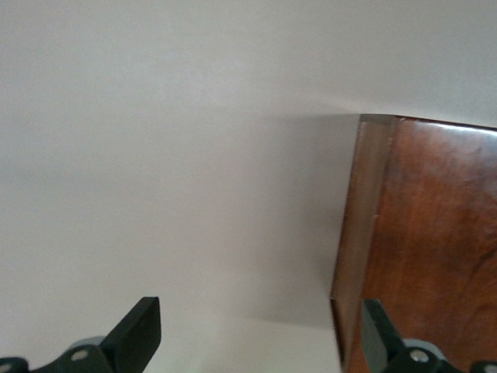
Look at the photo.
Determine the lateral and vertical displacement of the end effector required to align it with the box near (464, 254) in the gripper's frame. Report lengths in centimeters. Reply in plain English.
The alignment correction needed for the box near (464, 254) in the end effector's frame is 22.0 centimeters right and 3.5 centimeters down.

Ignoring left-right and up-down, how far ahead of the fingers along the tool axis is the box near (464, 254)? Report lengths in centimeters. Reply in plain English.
Along the gripper's pointing direction, the box near (464, 254) lies ahead of the fingertips by 22.4 centimeters.

